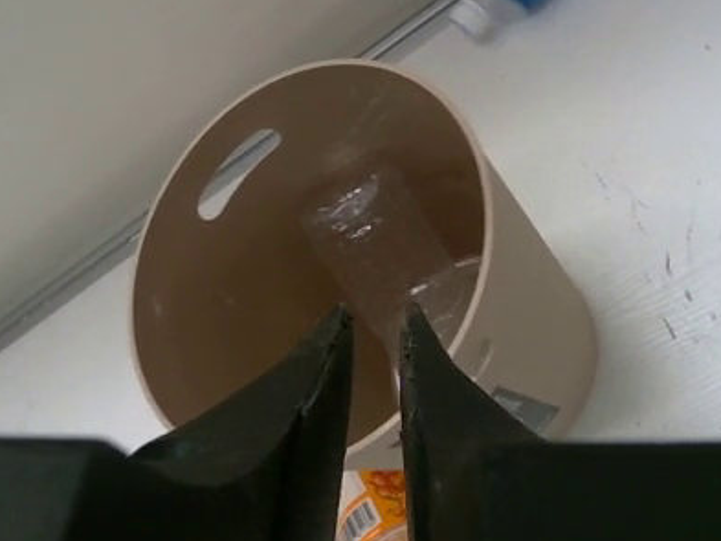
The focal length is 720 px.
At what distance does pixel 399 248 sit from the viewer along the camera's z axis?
0.410 m

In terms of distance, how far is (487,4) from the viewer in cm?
61.4

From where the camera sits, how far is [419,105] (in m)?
0.333

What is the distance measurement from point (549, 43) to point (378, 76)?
0.296 meters

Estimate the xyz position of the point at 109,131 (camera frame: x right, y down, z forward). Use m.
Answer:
(-0.228, -0.127, 0.662)

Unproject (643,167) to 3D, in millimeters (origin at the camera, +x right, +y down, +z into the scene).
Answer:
(203, -74, 500)

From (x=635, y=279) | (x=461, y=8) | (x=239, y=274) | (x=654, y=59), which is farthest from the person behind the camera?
(x=461, y=8)

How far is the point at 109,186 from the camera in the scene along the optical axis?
0.719 metres

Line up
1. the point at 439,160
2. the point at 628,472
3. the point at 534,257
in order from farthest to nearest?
the point at 439,160 → the point at 534,257 → the point at 628,472

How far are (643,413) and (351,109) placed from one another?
0.268m

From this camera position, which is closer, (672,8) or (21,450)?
(21,450)

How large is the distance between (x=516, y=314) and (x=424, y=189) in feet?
0.409

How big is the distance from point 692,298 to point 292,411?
431 mm

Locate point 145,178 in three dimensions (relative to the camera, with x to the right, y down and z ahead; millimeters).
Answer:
(-213, -92, 727)

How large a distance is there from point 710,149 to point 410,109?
0.254m

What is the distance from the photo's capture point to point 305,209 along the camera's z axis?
42.2 cm

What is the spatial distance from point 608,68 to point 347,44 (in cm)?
24.7

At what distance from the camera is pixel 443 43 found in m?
0.625

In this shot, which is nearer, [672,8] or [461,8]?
[672,8]

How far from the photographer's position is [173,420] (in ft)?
1.074

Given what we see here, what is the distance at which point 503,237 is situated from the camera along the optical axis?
11.23 inches

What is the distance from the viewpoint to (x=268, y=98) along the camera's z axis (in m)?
0.367

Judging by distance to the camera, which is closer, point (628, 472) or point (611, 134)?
point (628, 472)
